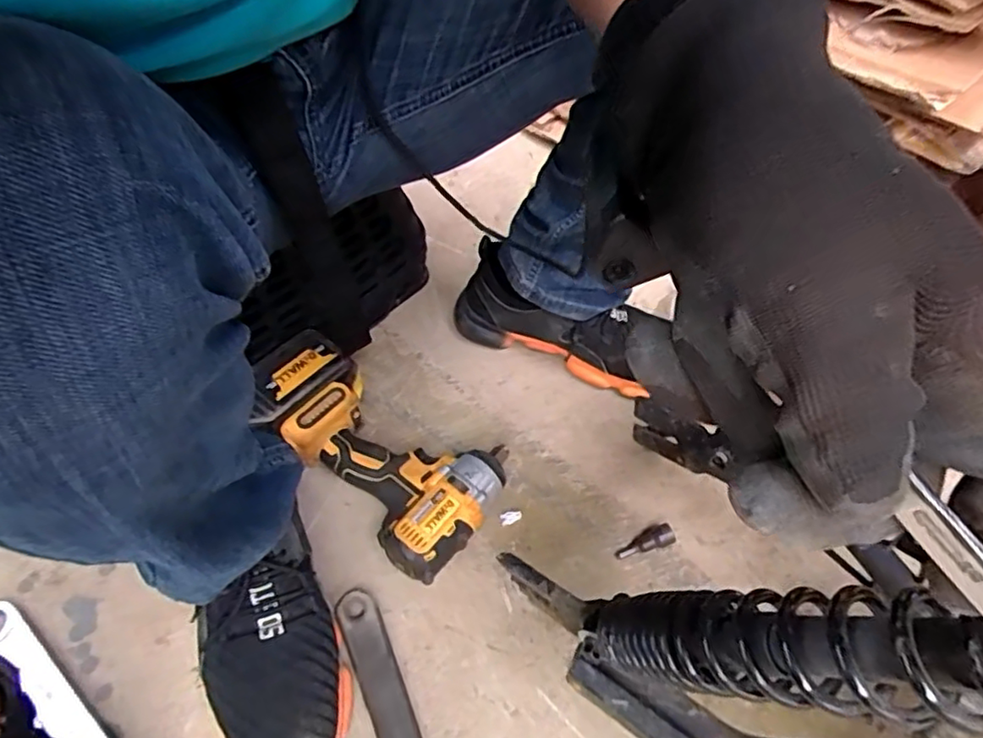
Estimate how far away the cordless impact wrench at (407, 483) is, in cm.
58.6
